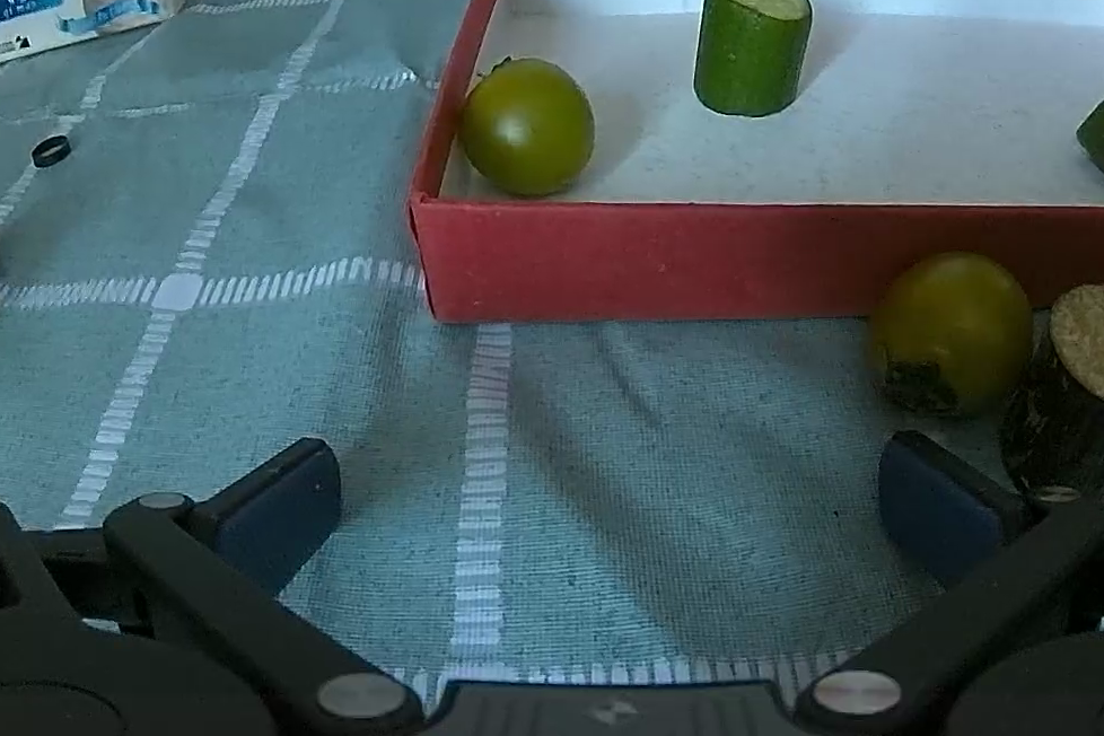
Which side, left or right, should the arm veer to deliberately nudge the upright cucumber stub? right
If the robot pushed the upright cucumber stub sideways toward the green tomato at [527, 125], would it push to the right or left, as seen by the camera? left
